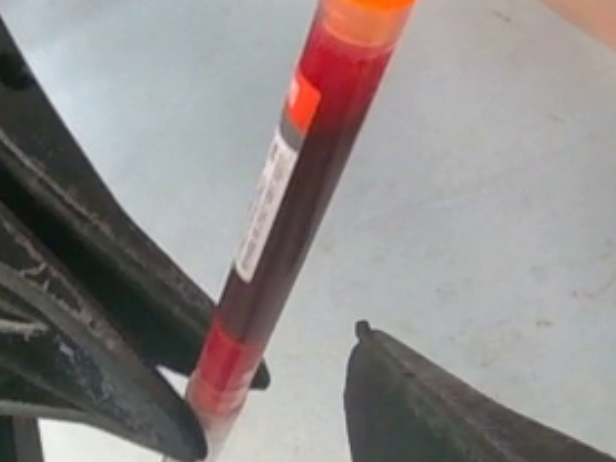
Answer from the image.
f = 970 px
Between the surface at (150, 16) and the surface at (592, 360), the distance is 28.7 cm.
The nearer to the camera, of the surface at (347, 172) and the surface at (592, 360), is the surface at (592, 360).
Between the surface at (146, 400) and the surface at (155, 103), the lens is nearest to the surface at (146, 400).
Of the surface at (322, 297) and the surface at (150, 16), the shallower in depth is the surface at (322, 297).
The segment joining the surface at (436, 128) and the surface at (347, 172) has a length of 4.4 cm.
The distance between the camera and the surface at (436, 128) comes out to 44.8 cm.
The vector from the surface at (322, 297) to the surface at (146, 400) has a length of 25.1 cm.
